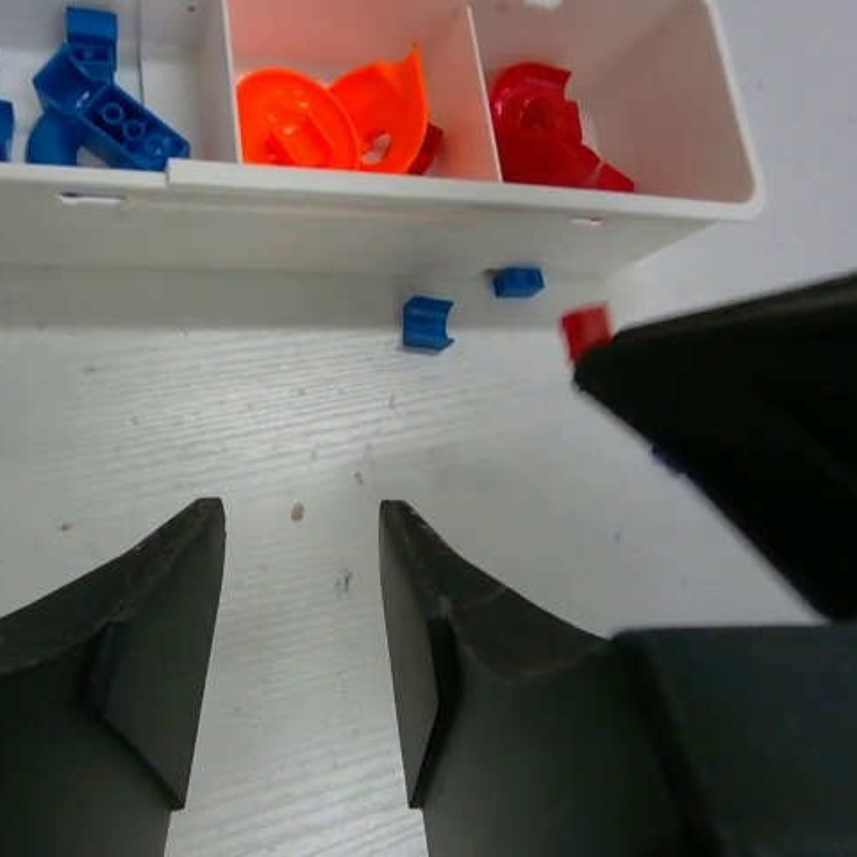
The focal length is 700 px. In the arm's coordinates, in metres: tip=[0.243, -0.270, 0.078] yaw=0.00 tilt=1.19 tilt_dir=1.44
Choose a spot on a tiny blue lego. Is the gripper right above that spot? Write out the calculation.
Tiny blue lego: pixel (515, 281)
Spot straight below the gripper: (247, 553)
Gap right in the picture ≈ 0.095 m
Gap up in the picture ≈ 0.102 m
Picture right, in the arm's axes = (cos(yaw), sin(yaw)) = (cos(0.00), sin(0.00)) = (1.000, 0.000)
Picture up, in the arm's axes = (-sin(yaw), cos(yaw)) = (0.000, 1.000)
Move = gap right * picture right + gap up * picture up = 0.095 * (1.000, 0.000) + 0.102 * (0.000, 1.000) = (0.095, 0.102) m
Goal = tip + move = (0.243, -0.270) + (0.095, 0.102) = (0.338, -0.168) m
Distance to move = sqrt(0.095^2 + 0.102^2) = 0.139 m
Lined up (within 0.02 m)? 0.139 >= 0.02, so no
